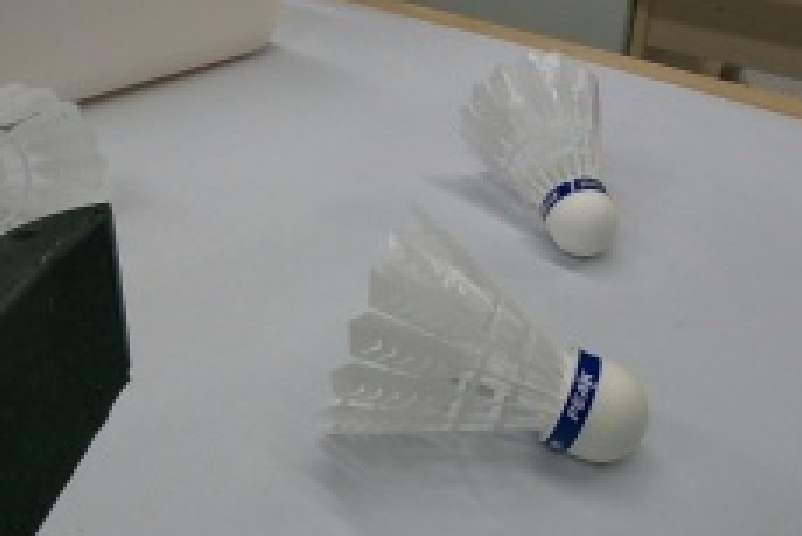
Would the white plastic shuttlecock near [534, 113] have to move leftward in the picture to reach its centre?
=> yes
If a spotlight crossed the photo starting at the left edge, would it light the white plastic shuttlecock before or after lighting the centre?
=> after
